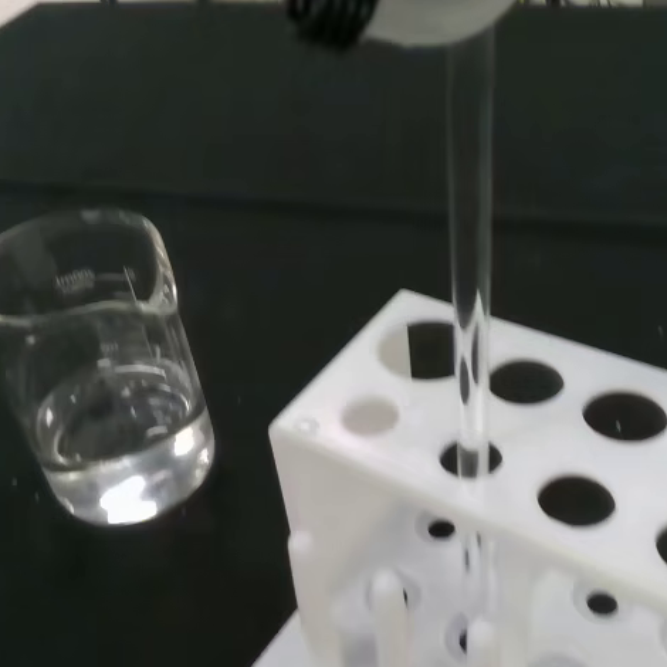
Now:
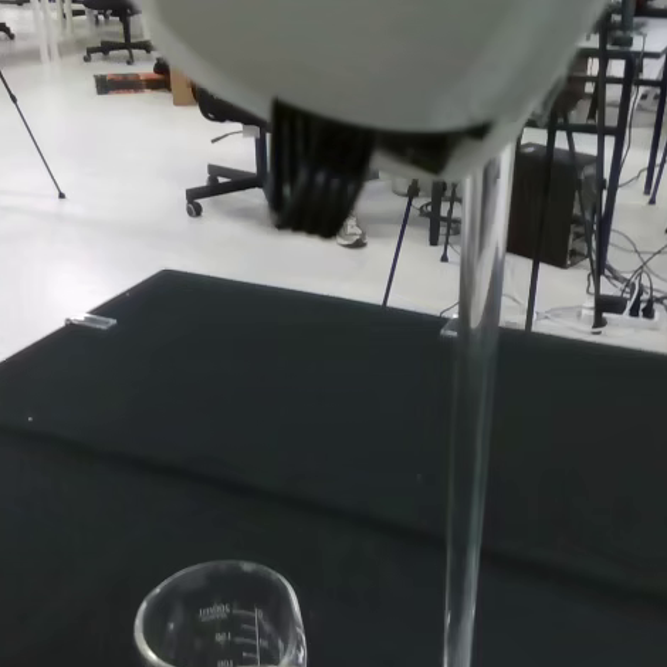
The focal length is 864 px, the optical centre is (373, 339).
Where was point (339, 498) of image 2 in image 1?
[251, 193]
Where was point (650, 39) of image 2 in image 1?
out of view
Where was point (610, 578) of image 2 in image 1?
[561, 223]
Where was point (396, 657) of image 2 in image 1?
[321, 329]
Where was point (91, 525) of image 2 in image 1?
out of view
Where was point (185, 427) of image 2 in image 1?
[69, 149]
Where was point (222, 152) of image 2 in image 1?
out of view
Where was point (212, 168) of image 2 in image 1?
out of view
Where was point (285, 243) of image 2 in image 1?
hidden
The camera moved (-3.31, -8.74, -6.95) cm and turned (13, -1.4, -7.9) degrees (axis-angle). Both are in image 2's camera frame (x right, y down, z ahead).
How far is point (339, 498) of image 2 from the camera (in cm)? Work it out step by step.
Match in image 1: (251, 193)
Lens distortion: small
Corrected for the turn = (251, 193) rotated by (-13, 1.4, 7.9) degrees = (281, 376)
Shift in y = 376 - 498 = -122 px
Pixels from centre = 376 - 339 = 37 px
Depth = (focal length · move down - pixels from centre · move ahead) / shift = (864 · (-8.74) - 37 · (-6.95)) / (-122) = (-7551.36 - (-257.15)) / (-122) = -7294.21 / (-122) = 59.8 cm
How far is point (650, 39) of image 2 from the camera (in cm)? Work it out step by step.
Match in image 1: out of view, so can't triangulate
Depth ≈ 287.8 cm
